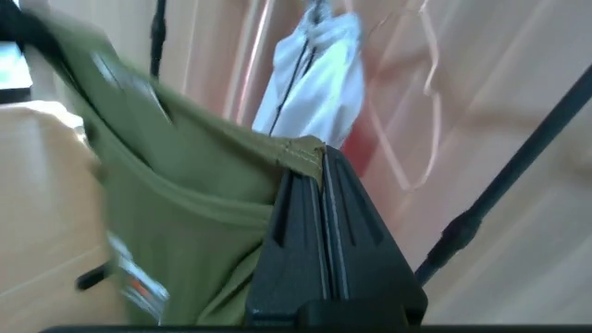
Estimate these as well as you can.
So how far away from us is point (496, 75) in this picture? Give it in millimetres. About 492mm
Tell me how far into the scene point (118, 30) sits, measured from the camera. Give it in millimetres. About 885mm
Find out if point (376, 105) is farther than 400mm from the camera Yes
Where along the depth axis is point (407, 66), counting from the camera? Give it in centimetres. About 56.2cm
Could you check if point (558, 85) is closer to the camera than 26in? Yes
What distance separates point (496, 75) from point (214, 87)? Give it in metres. About 0.592m
